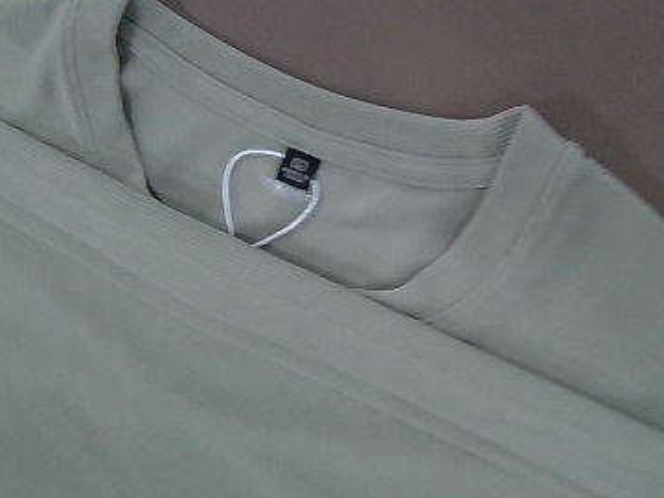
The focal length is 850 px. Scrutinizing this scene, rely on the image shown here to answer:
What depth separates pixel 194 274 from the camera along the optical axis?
368 millimetres

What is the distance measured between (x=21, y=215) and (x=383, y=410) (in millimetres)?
183

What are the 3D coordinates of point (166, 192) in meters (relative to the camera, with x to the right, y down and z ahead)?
(-0.070, -0.024, 0.363)

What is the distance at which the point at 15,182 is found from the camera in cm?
38.5

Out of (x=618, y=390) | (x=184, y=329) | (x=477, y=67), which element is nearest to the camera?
(x=477, y=67)

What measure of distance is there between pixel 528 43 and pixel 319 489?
0.692ft

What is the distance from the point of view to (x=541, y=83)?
11.63 inches

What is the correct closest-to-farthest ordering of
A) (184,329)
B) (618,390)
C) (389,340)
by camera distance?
(618,390)
(389,340)
(184,329)

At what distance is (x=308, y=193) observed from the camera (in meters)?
0.339

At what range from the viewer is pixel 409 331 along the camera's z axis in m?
0.341

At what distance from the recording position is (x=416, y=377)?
34.6 cm

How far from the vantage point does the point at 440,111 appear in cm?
31.1

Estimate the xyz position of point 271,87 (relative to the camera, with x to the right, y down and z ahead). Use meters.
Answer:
(-0.024, -0.063, 0.328)

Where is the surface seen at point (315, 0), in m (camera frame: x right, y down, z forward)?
(-0.006, -0.093, 0.313)

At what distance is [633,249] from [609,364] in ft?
0.155

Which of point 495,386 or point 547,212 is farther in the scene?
point 495,386

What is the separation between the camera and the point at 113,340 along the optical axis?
39.6 cm

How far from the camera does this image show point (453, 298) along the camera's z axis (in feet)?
1.092

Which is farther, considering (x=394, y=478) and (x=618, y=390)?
(x=394, y=478)

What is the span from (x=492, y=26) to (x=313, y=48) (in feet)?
0.223

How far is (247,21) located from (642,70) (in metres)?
0.147

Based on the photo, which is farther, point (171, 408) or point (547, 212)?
point (171, 408)

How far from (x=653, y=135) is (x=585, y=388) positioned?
10.2 cm
